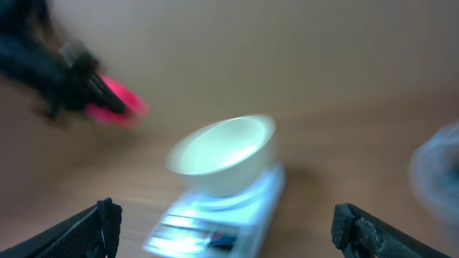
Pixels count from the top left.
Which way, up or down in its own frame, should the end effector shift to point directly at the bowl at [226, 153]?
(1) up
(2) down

(2)

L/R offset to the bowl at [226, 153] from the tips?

0.4 cm to the left

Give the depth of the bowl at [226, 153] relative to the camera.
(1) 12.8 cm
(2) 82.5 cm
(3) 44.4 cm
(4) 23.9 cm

(3)

